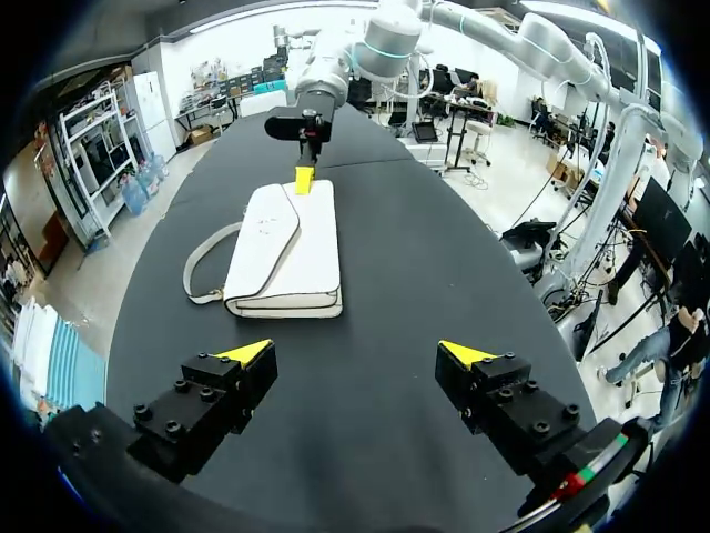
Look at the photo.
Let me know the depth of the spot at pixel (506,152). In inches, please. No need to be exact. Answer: Maybe 111in.
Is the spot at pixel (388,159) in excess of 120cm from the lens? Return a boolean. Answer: False
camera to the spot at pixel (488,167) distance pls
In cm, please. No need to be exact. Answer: 234cm from the camera.
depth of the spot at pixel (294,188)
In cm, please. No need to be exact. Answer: Somewhere near 33cm.
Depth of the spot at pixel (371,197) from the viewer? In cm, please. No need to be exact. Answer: I'd estimate 44cm.
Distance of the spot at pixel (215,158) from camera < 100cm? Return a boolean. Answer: True
